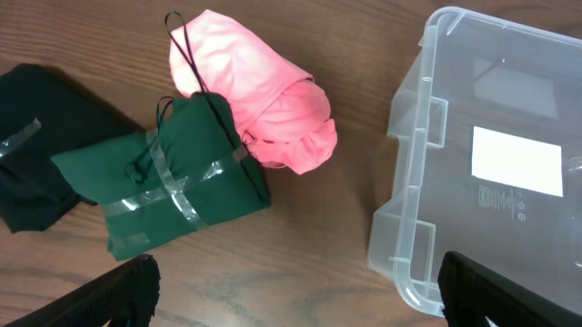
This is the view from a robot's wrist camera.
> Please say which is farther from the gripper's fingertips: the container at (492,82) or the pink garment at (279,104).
the container
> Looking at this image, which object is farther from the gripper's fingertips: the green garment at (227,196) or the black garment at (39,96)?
the black garment
